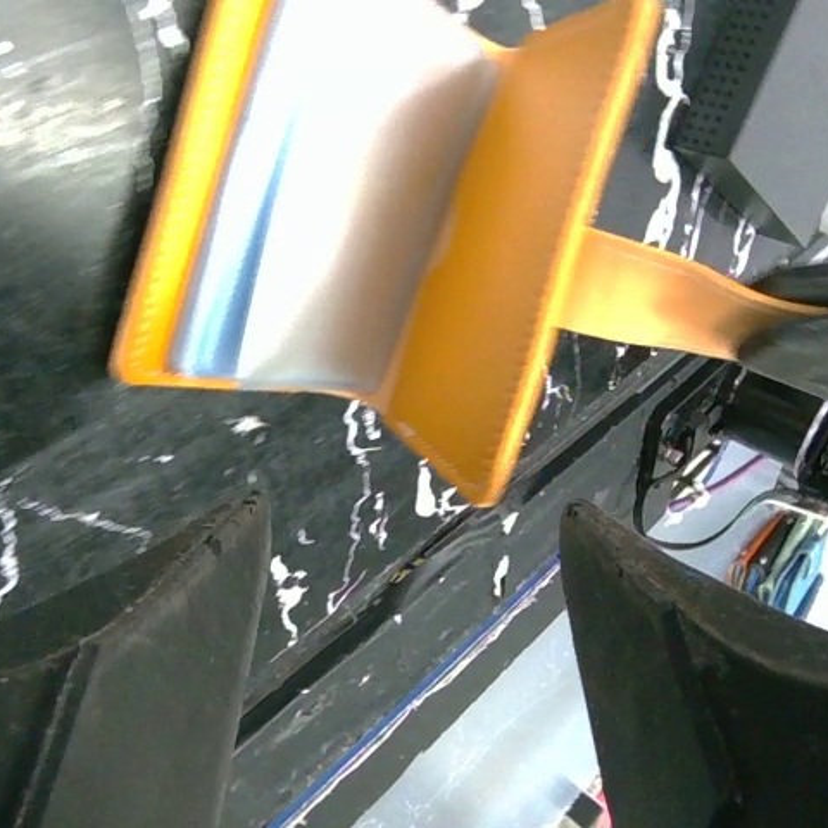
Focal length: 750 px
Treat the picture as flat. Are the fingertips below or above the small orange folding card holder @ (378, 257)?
below
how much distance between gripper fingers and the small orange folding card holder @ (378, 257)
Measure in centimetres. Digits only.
6.8
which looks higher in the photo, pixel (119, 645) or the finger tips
the finger tips
